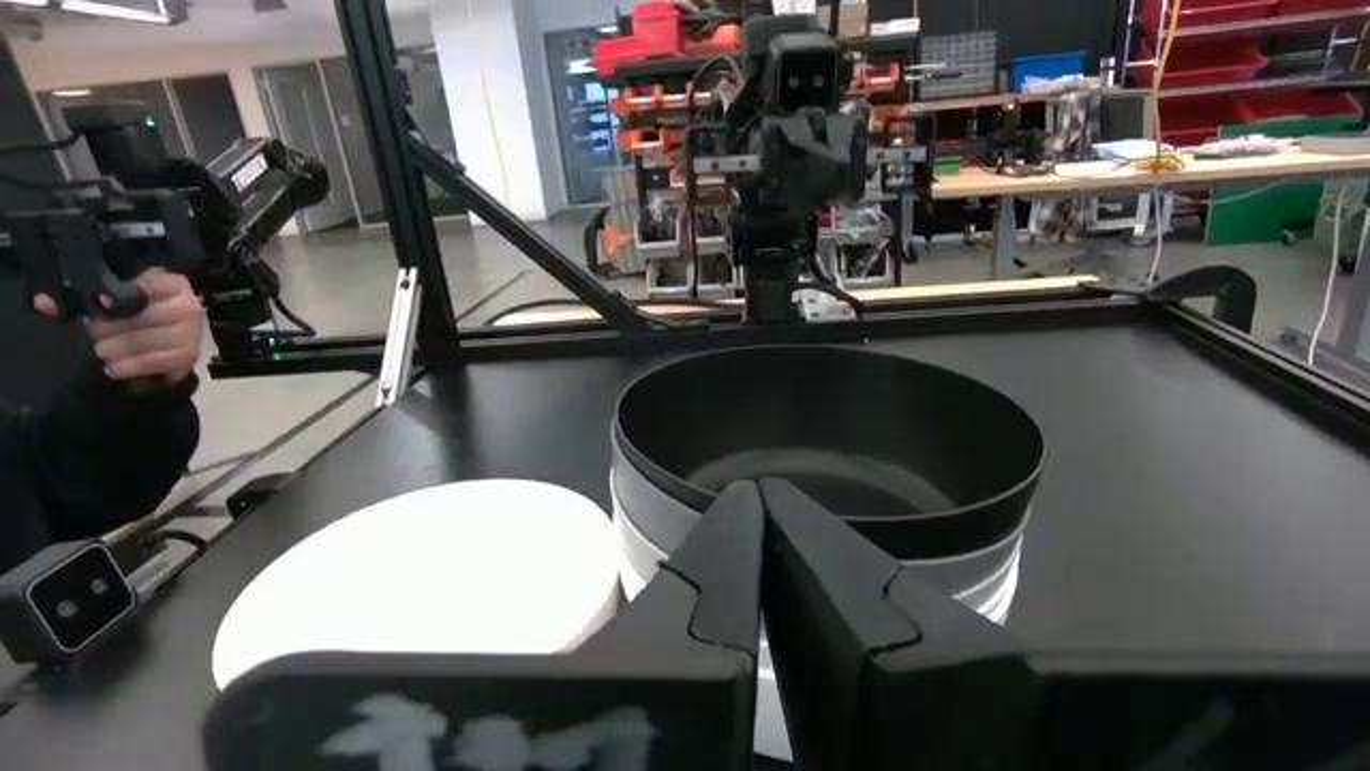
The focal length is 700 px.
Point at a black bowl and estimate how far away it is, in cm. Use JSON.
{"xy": [910, 448], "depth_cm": 31.7}
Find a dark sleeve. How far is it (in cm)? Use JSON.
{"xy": [112, 440], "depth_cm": 49.1}
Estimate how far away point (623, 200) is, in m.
2.679
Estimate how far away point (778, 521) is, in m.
0.088
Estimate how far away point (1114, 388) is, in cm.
52.1
